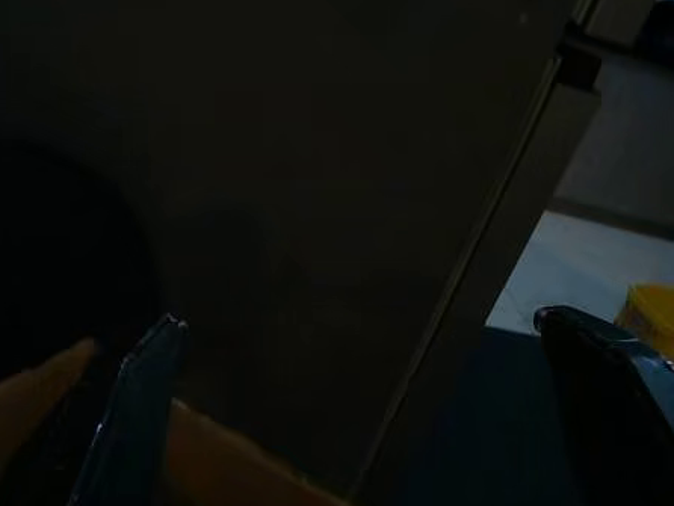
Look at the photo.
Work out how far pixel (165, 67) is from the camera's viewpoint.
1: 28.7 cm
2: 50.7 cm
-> 2
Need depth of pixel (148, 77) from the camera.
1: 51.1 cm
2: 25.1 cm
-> 1
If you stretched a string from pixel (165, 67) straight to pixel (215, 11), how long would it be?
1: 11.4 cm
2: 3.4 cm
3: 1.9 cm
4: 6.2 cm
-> 4
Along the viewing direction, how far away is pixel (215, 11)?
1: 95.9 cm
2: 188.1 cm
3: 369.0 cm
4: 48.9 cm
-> 4
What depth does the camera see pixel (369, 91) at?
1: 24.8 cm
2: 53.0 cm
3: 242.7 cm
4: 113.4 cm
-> 2
